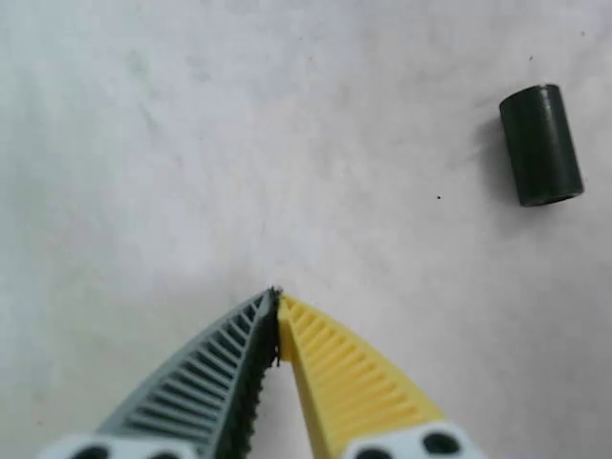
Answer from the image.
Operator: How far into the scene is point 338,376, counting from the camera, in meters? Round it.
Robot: 0.10 meters.
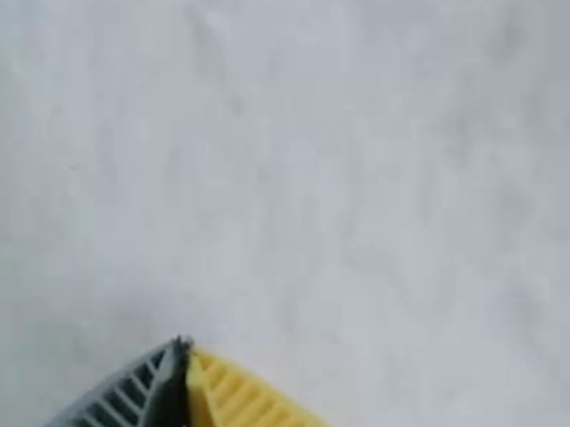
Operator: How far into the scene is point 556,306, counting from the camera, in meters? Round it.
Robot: 0.14 meters.
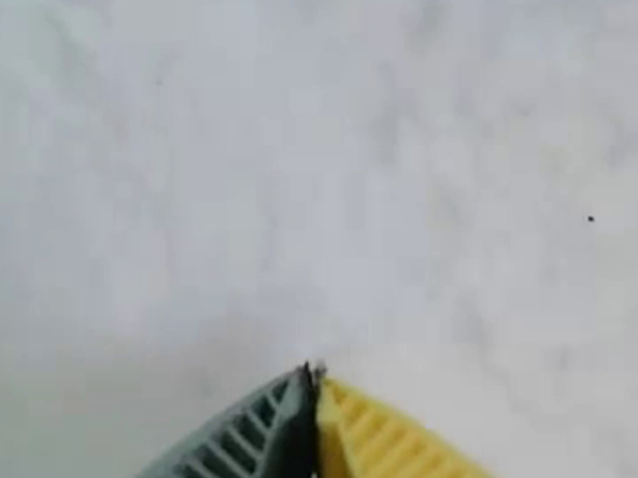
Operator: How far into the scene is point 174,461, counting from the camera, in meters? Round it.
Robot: 0.11 meters.
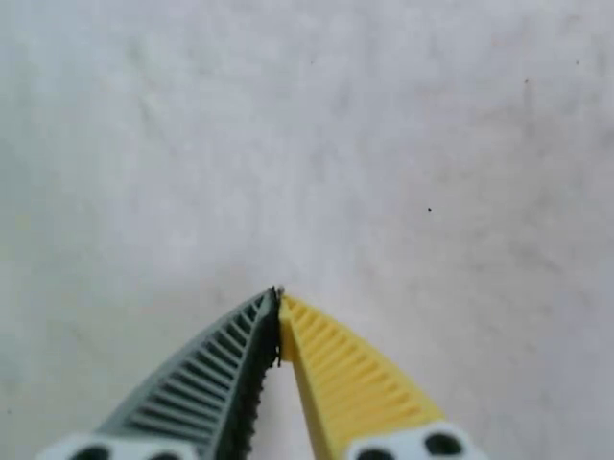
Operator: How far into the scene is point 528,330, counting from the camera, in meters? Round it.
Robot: 0.14 meters.
